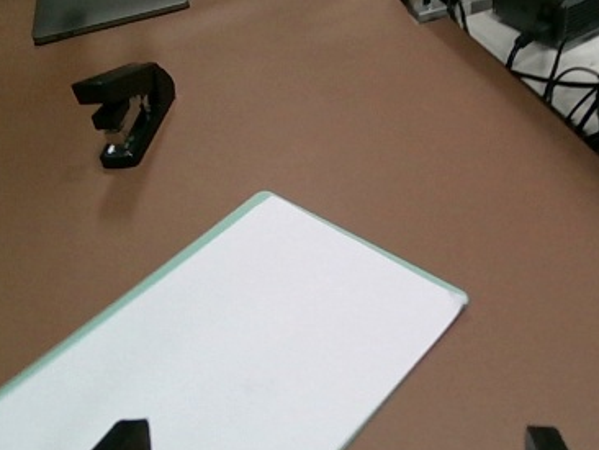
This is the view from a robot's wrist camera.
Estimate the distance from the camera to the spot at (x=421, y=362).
414 millimeters.
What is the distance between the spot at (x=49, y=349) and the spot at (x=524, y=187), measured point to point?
390 millimeters.
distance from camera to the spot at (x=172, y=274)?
520 millimeters.
